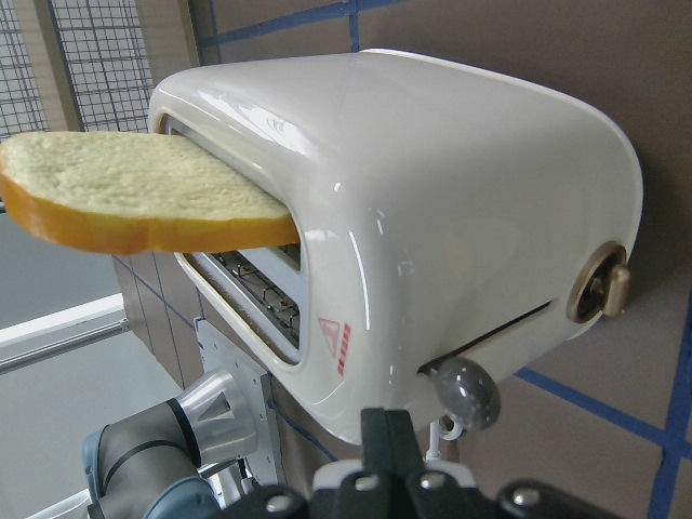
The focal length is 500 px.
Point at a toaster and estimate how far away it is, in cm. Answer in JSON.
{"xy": [462, 199], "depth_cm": 16.3}
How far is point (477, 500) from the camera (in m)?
0.112
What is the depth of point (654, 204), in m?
0.235
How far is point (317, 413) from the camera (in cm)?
21.0
